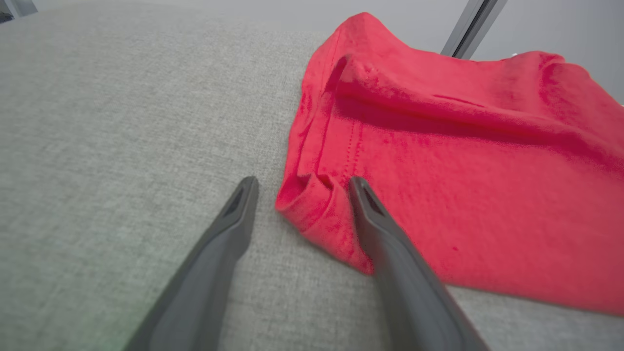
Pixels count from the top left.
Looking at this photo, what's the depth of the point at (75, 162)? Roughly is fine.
~10 cm

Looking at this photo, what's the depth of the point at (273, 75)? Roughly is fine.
~16 cm

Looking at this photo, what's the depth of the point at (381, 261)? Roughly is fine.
~7 cm

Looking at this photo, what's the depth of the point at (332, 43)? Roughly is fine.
~18 cm

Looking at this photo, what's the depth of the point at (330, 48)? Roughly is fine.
~18 cm

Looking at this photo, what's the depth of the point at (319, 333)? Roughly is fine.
~7 cm

